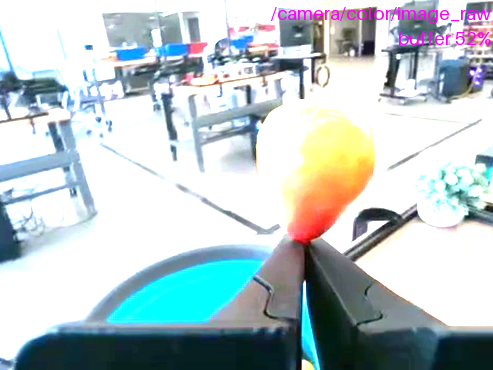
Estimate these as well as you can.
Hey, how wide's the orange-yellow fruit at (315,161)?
3.3 cm.
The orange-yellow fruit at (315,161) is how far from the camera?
8.8 cm.
